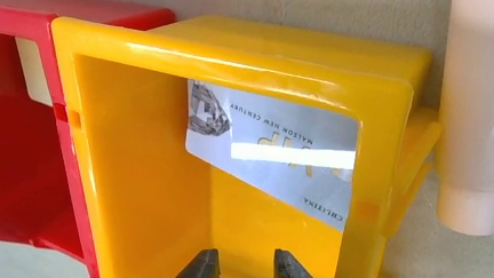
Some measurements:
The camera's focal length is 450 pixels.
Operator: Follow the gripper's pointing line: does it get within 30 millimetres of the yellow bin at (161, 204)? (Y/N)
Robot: N.
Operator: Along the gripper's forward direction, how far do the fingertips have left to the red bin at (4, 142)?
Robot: 118 millimetres.
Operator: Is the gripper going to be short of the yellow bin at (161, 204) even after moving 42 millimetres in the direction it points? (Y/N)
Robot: Y.
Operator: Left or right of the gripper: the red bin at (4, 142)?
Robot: Left.
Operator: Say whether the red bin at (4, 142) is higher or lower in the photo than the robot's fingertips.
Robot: Higher.
